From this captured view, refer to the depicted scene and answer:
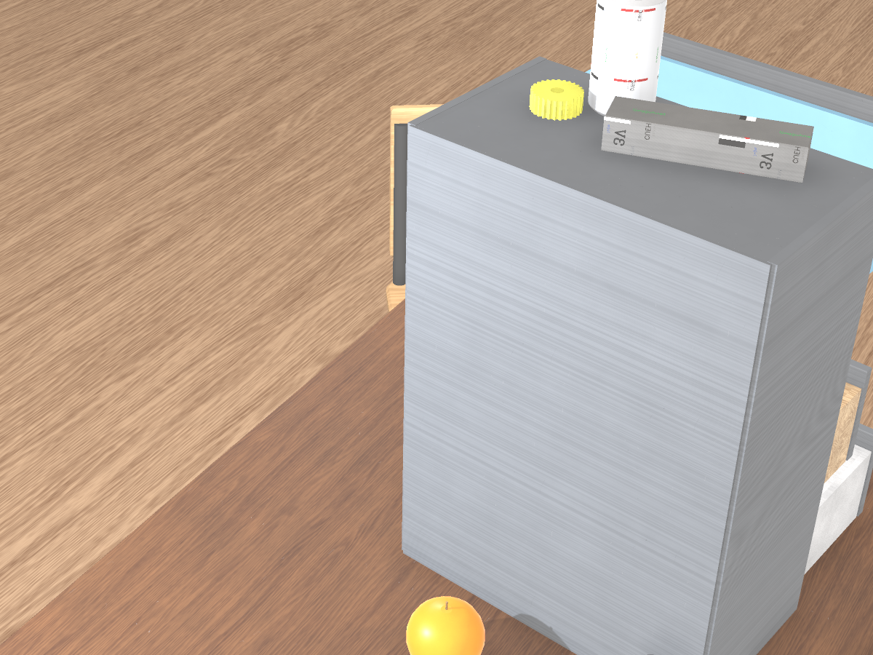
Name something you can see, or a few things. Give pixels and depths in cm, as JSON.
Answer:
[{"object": "box", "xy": [707, 138], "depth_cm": 135.0}]

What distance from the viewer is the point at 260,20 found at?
540.4cm

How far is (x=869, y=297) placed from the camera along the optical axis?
154.31 inches

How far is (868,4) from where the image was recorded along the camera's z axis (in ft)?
18.63

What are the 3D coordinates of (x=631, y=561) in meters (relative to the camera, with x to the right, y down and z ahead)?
(0.194, 0.234, 1.483)

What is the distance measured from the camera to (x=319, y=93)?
489.5 cm

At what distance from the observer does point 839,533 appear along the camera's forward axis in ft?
5.75

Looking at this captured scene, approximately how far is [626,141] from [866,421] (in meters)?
2.28

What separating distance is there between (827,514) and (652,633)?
300mm

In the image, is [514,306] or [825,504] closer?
[514,306]

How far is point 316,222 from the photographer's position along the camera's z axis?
4.18m

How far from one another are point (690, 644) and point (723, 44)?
4.14 meters

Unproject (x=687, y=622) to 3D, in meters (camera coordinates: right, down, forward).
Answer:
(0.249, 0.292, 1.468)

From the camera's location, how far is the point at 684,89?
5.434 feet

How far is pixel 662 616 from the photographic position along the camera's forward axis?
4.880 feet

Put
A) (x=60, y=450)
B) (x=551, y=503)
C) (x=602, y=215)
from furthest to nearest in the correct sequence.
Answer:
(x=60, y=450) → (x=551, y=503) → (x=602, y=215)

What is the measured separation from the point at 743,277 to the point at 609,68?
28.4cm

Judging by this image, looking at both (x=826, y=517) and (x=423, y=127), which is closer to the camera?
(x=423, y=127)
